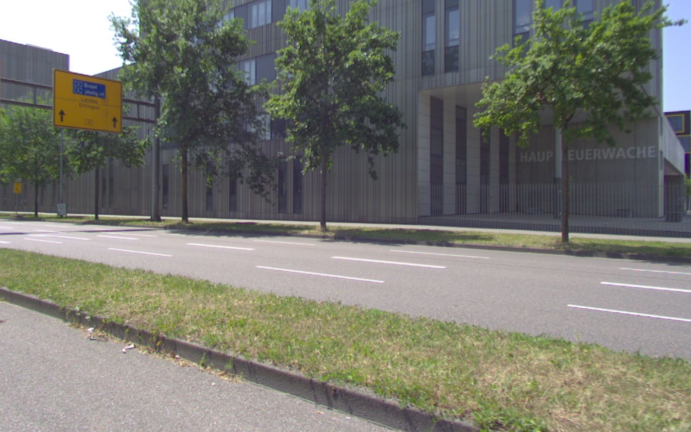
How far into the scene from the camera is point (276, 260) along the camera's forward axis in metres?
12.2

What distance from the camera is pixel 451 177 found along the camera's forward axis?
31460mm

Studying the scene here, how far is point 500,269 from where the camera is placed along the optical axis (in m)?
11.4

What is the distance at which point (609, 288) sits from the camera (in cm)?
880

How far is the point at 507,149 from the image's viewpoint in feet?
141

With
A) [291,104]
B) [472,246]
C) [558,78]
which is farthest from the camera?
[291,104]

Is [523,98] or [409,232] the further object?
[409,232]

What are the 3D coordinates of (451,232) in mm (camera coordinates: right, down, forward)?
(4627, 668, 22874)

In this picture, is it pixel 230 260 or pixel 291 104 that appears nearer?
pixel 230 260

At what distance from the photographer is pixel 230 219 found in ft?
118

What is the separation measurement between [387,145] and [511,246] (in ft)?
30.2

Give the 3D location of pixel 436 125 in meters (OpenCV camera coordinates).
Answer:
(5.21, -5.10, 29.54)

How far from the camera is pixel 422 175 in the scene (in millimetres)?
27988

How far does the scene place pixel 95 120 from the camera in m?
26.4

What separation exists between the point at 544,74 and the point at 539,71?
27cm

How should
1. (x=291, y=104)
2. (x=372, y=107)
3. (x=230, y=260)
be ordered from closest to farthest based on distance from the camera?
(x=230, y=260) < (x=372, y=107) < (x=291, y=104)

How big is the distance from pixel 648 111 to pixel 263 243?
1273 centimetres

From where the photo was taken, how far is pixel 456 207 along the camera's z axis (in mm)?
26397

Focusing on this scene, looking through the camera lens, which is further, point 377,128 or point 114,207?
point 114,207

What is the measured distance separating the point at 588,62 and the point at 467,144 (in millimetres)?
17589

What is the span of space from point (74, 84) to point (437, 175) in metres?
20.8

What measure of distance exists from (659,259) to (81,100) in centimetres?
2637

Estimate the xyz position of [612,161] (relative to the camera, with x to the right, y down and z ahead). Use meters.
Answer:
(19.41, -3.92, 38.93)
